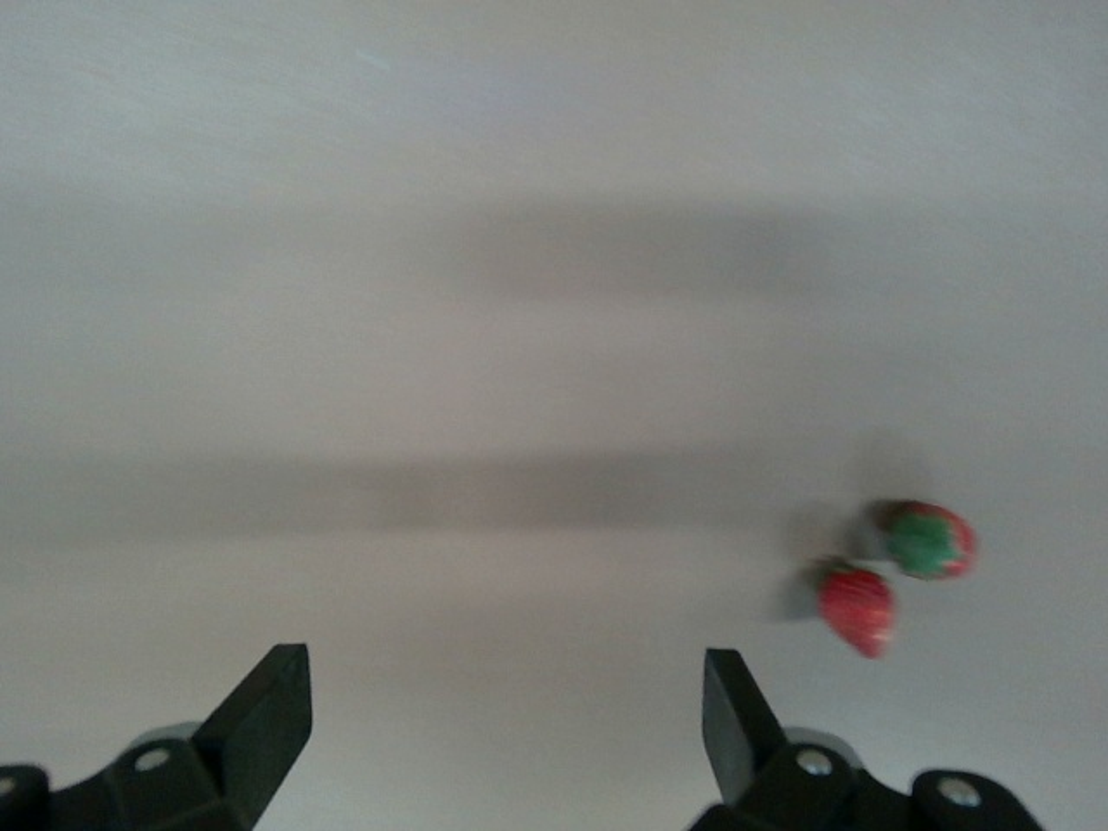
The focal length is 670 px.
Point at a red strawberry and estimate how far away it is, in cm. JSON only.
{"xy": [856, 596], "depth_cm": 27.6}
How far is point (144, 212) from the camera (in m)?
0.217
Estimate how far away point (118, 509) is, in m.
0.254
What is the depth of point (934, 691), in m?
0.328
